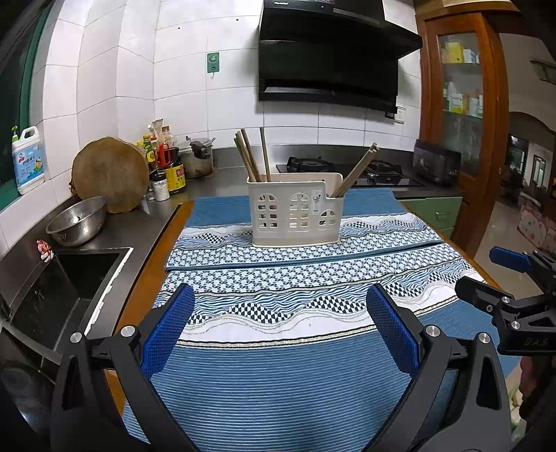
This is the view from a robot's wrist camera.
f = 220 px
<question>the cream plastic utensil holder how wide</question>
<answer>18.8 cm</answer>
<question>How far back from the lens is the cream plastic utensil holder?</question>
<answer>41.6 cm</answer>
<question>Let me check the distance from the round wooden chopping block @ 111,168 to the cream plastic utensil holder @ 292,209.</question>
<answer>68.9 cm</answer>
